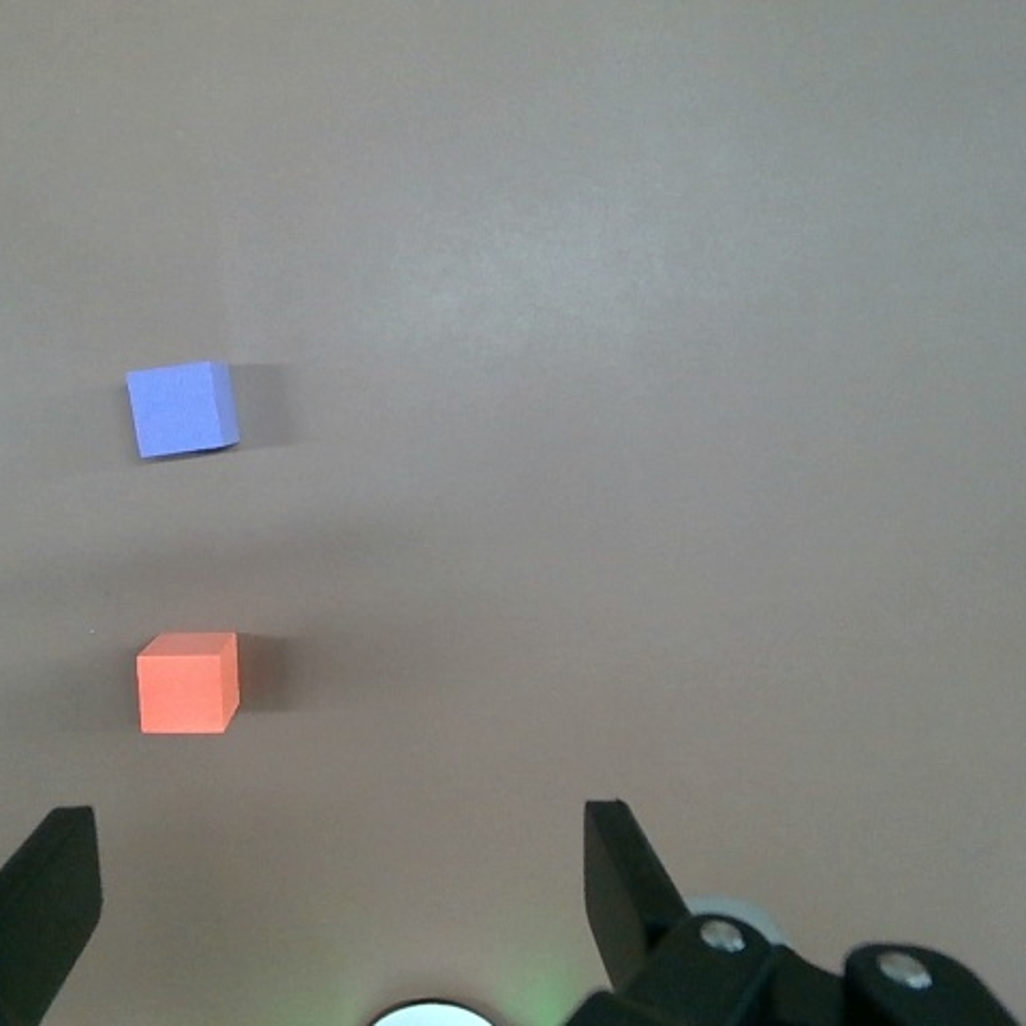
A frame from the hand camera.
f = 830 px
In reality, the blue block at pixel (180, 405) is 0.071 meters wide.
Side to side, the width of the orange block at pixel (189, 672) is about 0.073 meters.
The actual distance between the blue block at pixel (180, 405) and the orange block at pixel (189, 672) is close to 0.196 meters.
